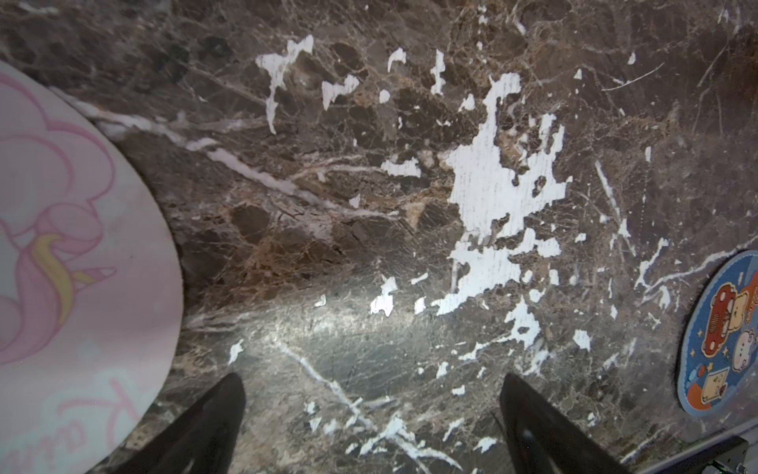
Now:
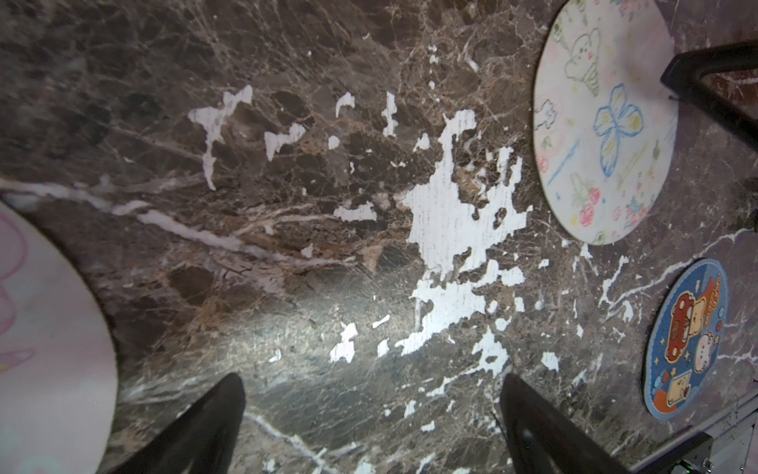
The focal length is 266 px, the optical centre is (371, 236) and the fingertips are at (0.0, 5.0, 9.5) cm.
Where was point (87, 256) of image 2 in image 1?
[163, 186]
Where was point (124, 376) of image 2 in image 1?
[188, 303]
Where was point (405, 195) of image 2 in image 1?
[449, 155]
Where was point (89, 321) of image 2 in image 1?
[162, 247]
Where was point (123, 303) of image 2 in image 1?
[190, 234]
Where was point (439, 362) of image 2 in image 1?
[473, 327]
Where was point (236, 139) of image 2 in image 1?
[296, 86]
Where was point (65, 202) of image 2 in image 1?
[148, 134]
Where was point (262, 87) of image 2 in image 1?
[322, 38]
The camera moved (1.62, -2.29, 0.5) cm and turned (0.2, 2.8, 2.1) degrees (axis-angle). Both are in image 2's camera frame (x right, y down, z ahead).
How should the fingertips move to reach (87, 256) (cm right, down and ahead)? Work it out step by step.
Match in image 1: (163, 186)
Lens distortion: small
Corrected for the turn = (163, 186) rotated by (-0.2, -2.8, -2.1) degrees = (140, 193)
Parallax in y = 193 − 256 = -63 px
Pixels from centre = 193 − 236 = -43 px
Depth = (focal length × move down − pixels from centre × move ahead) ÷ parallax = (266 × (-2.29) − (-43) × 0.5) ÷ (-63) = (-609.14 − (-21.5)) ÷ (-63) = -587.64 ÷ (-63) = 9.3 cm
Right of the camera = (x − centre x) × depth ÷ focal length = (87 − 371) × 9.3 ÷ 266 = -9.9 cm
Down from the camera = (y − centre y) × depth ÷ focal length = (256 − 236) × 9.3 ÷ 266 = 0.7 cm
From the fingertips = (right, down, depth) − fingertips = (-9.9, 0.7, 9.3) − (0.0, 5.0, 9.5) = (-9.9, -4.3, -0.2) cm
Is that point where the fingertips would close? no
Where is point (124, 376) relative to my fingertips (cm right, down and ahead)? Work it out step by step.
Match in image 1: (188, 303)
Lens distortion: small
Corrected for the turn = (188, 303) rotated by (-0.2, -2.8, -2.1) degrees = (171, 314)
Parallax in y = 314 − 376 = -62 px
Pixels from centre = 314 − 236 = 78 px
Depth = (focal length × move down − pixels from centre × move ahead) ÷ parallax = (266 × (-2.29) − 78 × 0.5) ÷ (-62) = (-609.14 − 39) ÷ (-62) = -648.14 ÷ (-62) = 10.5 cm
Right of the camera ≈ -9.8 cm
Down from the camera ≈ 5.2 cm
From the fingertips = (right, down, depth) − fingertips = (-9.8, 5.2, 10.5) − (0.0, 5.0, 9.5) = (-9.8, 0.2, 1.0) cm
Is that point where the fingertips would close? no
